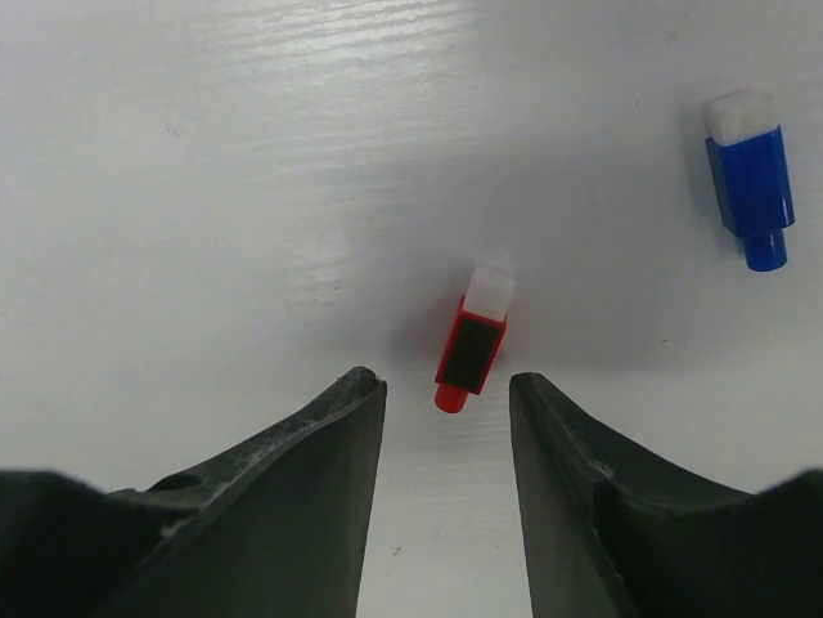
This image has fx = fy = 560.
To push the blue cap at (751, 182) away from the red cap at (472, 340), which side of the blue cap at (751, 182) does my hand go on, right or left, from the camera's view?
Left.

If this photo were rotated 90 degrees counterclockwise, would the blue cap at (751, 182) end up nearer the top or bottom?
Top.

